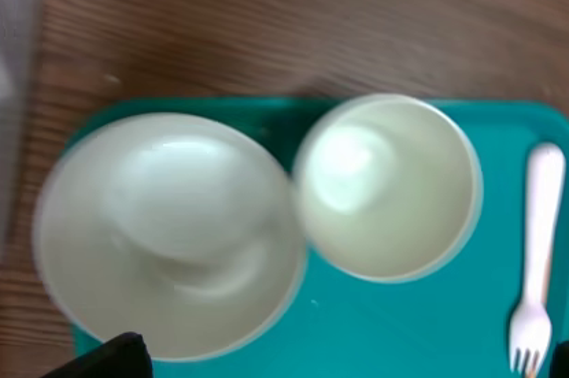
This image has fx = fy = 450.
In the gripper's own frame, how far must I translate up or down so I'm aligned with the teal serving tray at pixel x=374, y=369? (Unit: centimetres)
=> Go 16 centimetres down.
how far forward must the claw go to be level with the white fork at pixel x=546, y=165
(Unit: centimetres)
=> The white fork at pixel x=546, y=165 is 18 centimetres ahead.
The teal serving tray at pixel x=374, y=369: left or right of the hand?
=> right
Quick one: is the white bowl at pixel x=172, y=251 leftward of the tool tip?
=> yes
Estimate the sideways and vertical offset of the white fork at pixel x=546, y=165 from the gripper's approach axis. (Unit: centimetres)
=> Shift 12 centimetres right and 3 centimetres down.
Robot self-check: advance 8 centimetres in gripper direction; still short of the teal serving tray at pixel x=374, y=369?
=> yes
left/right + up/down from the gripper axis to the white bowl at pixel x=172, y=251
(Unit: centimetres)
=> Shift 10 centimetres left and 6 centimetres down.
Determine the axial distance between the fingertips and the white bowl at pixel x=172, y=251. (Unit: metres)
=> Approximately 0.14 metres.
